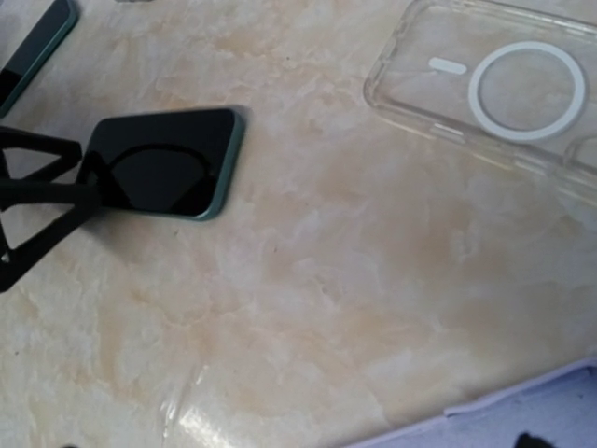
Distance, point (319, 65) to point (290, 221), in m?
Around 0.095 m.
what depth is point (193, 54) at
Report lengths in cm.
Approximately 32.9 cm.
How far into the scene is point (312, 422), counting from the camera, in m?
Around 0.213 m.
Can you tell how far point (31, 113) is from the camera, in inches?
Roughly 17.0 in from the viewpoint.
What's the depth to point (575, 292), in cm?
About 17.4 cm.
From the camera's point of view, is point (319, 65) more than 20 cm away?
Yes.
